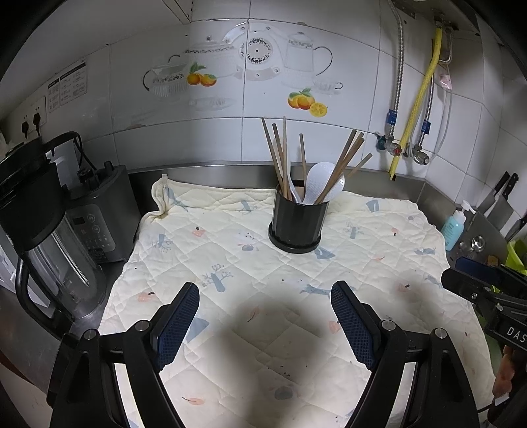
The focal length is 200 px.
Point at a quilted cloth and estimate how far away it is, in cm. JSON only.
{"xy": [266, 356], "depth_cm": 23.5}
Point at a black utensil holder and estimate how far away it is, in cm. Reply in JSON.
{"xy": [295, 227], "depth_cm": 36.6}
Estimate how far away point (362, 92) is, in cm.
38.1
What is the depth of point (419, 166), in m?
0.53
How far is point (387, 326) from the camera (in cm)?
6.4
